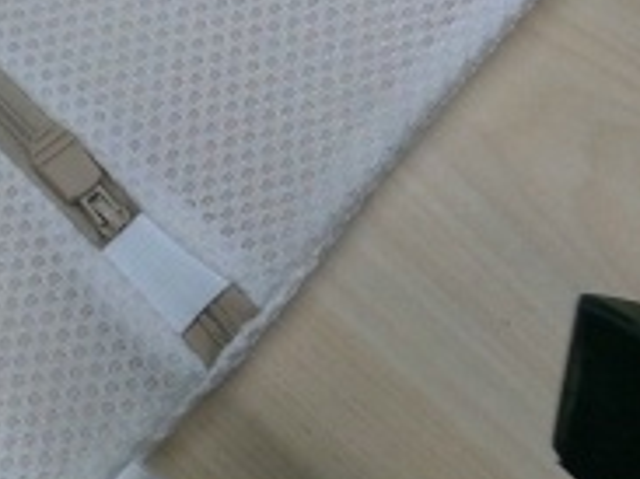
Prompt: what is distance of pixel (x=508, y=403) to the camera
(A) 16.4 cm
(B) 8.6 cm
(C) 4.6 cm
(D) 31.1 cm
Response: A

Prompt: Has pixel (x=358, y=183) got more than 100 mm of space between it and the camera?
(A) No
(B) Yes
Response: B

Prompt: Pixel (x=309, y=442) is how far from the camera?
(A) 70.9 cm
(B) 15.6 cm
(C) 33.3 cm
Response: B

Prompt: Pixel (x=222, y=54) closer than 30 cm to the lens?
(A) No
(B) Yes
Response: B

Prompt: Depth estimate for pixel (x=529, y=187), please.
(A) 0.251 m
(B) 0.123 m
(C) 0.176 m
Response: C

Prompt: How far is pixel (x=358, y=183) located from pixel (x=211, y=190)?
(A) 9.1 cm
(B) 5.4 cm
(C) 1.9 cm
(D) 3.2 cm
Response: D

